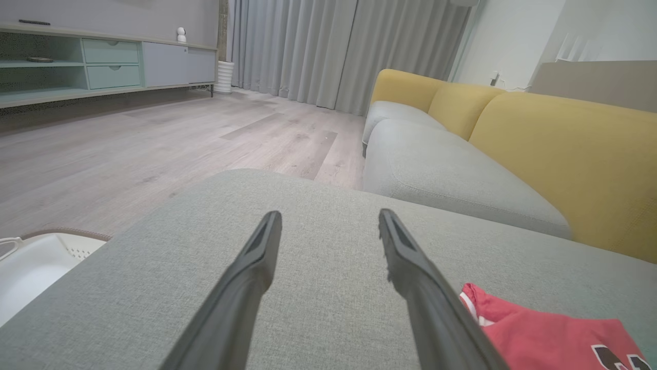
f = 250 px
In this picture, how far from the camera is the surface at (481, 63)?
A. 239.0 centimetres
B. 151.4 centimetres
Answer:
A
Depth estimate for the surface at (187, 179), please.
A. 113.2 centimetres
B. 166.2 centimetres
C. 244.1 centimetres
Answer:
A
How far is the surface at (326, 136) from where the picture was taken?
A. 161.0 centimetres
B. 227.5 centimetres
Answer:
B
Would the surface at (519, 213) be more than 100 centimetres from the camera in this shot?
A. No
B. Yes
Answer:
A
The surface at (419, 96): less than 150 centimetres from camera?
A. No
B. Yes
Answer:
A
